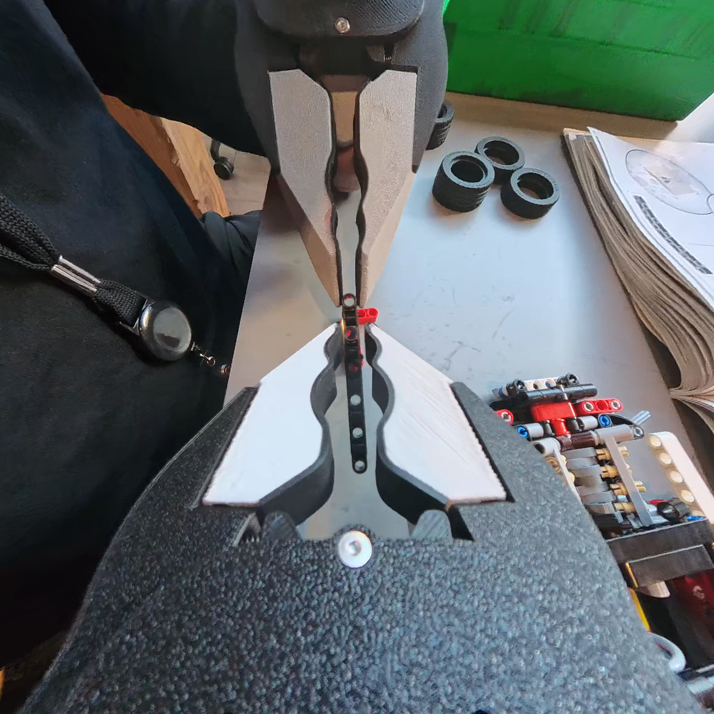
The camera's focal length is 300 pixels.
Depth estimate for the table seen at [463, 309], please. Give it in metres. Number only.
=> 0.211
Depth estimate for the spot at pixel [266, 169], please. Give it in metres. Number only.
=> 1.188
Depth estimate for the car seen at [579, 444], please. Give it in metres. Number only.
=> 0.152
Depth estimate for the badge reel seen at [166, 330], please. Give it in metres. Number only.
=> 0.152
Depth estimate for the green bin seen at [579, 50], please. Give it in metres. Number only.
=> 0.267
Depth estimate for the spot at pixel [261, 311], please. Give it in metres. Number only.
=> 0.197
